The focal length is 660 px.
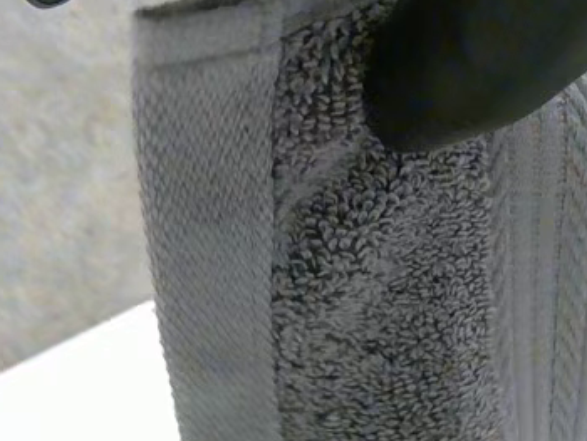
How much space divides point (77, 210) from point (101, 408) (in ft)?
0.752

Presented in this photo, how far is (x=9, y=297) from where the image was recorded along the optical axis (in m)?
0.704

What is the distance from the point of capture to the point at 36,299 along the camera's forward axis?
2.346 feet

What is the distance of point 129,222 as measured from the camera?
741mm

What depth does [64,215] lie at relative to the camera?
0.711m

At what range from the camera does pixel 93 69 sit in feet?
2.278

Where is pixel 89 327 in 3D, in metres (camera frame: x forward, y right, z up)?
(0.740, -0.222, -0.117)

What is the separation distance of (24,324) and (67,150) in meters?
0.190

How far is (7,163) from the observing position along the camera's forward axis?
2.229 ft

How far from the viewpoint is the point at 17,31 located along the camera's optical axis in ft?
2.162

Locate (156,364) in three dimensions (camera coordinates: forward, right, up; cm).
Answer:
(62.2, -12.5, -13.2)

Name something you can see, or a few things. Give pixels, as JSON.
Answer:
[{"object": "towel", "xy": [460, 324]}]

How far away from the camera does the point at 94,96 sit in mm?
700
